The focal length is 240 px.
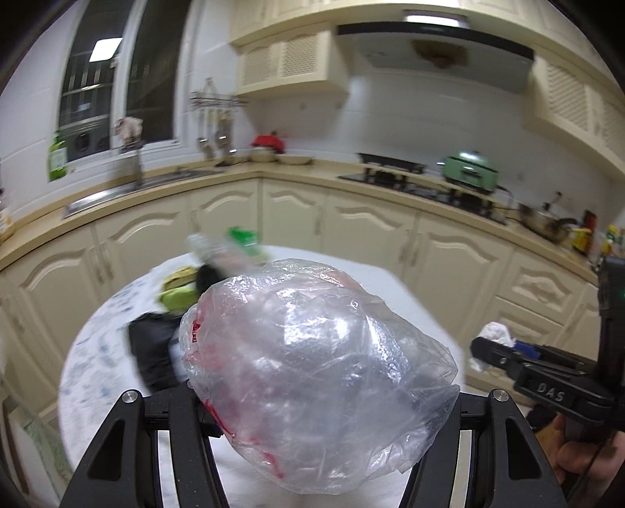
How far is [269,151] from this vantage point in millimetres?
1614

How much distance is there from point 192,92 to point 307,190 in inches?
45.95

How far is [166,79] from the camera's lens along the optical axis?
43.21 inches

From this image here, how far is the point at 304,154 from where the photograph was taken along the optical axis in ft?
5.529

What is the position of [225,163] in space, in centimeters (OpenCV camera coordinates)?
(-55.3, -70.3, 143.8)

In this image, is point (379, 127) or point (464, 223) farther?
point (379, 127)

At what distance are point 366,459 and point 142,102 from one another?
1.879 metres

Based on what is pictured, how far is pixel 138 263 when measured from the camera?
91.8 cm

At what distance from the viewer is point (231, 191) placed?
1.212 metres

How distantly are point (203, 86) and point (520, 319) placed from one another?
89.78 inches

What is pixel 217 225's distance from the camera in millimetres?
1230

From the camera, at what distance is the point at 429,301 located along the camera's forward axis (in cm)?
104.4

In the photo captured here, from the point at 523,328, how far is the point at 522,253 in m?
0.346

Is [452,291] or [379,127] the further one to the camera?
[379,127]

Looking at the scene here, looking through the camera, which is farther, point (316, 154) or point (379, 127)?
point (316, 154)

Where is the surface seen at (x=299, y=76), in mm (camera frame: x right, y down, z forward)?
(-77, -1158, 1151)

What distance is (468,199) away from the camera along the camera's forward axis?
94.2cm

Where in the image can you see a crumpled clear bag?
(313, 360)
